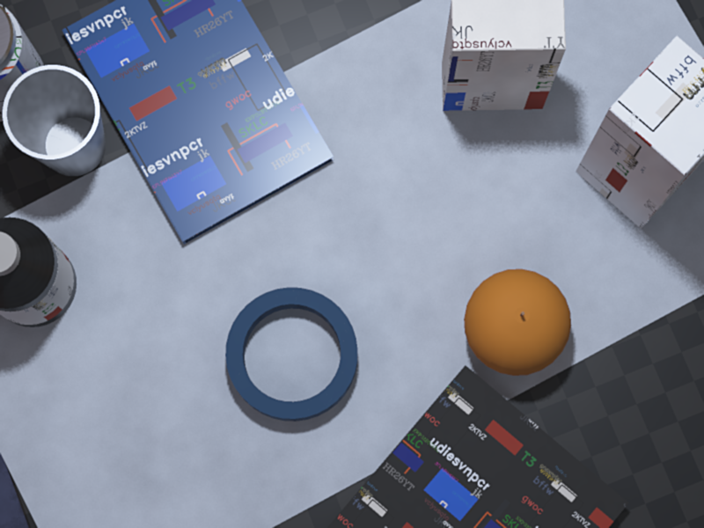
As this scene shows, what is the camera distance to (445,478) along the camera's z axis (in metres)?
1.343

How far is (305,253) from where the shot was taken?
54.66 inches

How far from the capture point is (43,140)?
1.396 metres

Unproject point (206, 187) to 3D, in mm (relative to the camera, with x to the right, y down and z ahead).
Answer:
(-116, -60, 1385)

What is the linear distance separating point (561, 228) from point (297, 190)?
0.701 ft

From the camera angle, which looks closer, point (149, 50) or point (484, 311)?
point (484, 311)

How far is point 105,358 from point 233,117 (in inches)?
8.55

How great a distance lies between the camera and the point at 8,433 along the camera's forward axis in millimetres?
1366

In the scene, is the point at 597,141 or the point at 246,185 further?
the point at 246,185

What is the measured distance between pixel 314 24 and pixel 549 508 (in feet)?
1.417

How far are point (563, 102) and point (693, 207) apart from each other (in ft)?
0.437

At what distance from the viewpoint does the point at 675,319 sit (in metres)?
1.378

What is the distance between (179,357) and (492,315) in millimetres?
252

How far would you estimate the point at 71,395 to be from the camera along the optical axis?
53.95 inches

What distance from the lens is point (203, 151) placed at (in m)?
1.390

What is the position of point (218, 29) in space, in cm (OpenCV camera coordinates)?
(-10.8, -18.9, 140.8)

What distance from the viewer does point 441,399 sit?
4.440 ft

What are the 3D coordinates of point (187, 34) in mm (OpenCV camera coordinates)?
(-133, -185, 1407)

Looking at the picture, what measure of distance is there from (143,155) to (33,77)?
119 mm

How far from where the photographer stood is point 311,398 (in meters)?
1.344
